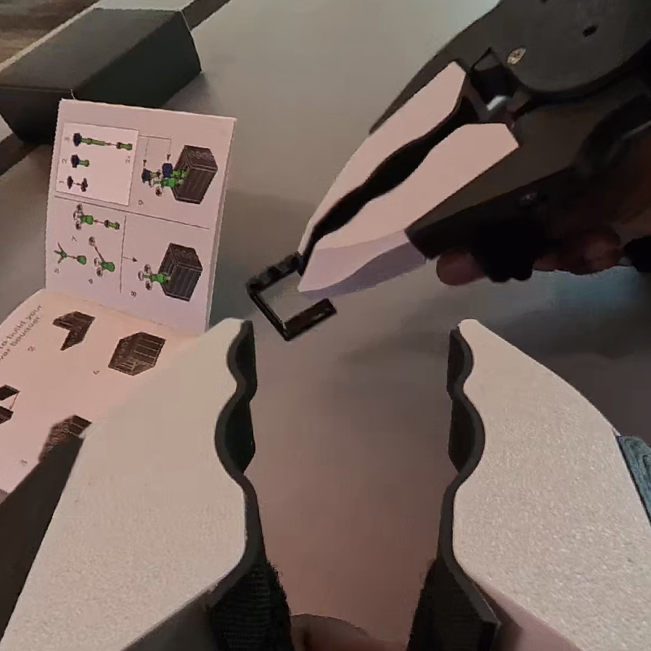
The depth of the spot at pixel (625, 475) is 3.2 inches.
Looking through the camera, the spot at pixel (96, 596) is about 2.6 inches away.
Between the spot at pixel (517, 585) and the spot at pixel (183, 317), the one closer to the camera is the spot at pixel (517, 585).
